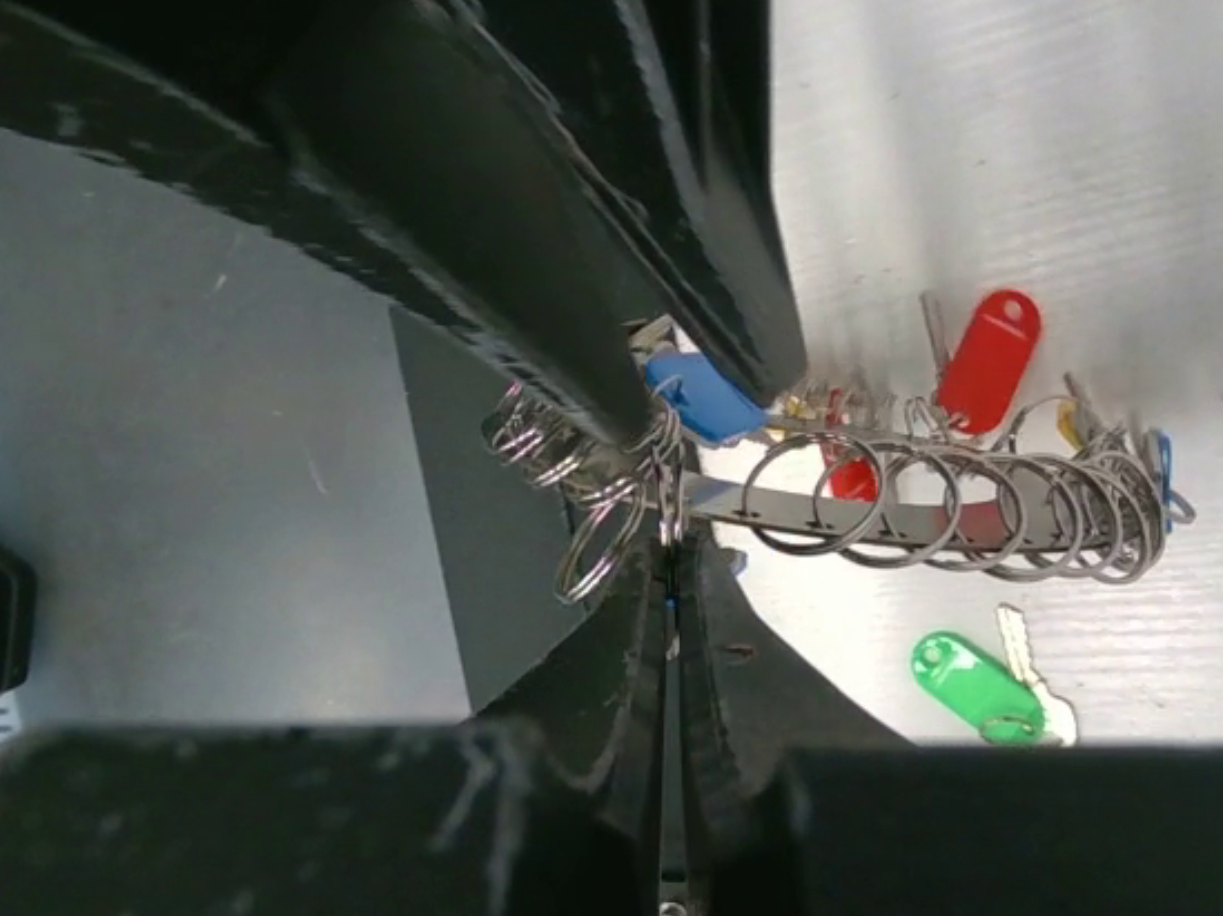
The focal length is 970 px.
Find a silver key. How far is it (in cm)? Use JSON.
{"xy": [1059, 712], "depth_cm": 31.8}
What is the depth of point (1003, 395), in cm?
30.4
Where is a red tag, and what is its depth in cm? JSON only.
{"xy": [979, 382], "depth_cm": 30.6}
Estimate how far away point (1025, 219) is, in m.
0.302
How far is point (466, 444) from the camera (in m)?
0.400
